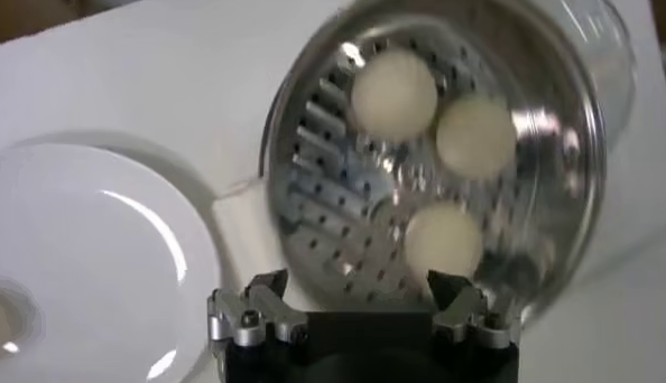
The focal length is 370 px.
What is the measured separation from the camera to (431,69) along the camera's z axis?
345 millimetres

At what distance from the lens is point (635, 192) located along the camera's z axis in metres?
0.620

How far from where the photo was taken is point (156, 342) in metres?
0.442

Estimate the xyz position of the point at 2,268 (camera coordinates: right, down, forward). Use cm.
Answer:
(-35.5, 8.3, 40.1)

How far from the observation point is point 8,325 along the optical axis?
40.7 centimetres

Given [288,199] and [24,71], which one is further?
[24,71]

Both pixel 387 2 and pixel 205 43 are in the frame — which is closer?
pixel 387 2

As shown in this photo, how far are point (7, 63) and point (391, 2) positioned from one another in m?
0.406

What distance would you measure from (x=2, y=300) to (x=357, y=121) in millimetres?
427

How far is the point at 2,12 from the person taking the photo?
3.292ft

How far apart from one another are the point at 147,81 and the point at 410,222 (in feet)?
1.103

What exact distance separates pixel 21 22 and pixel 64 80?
0.888 meters

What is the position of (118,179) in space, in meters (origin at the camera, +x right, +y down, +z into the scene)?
(-0.238, -0.013, 0.410)

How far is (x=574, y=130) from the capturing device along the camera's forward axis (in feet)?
1.087

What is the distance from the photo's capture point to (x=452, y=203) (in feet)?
1.130

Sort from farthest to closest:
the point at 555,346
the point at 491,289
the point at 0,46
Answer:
the point at 555,346 > the point at 0,46 > the point at 491,289

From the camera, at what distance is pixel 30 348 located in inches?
16.33

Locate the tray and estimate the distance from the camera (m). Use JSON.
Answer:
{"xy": [338, 208], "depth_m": 0.337}
